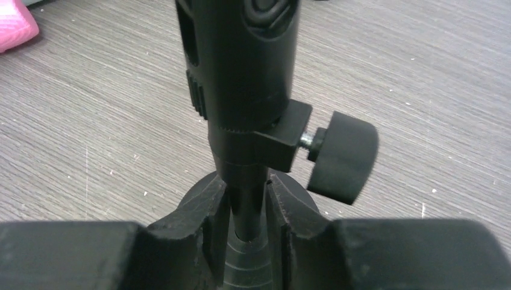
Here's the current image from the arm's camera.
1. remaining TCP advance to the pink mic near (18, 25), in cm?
15.1
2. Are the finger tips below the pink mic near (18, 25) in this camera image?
yes
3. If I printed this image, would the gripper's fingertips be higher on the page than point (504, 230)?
yes
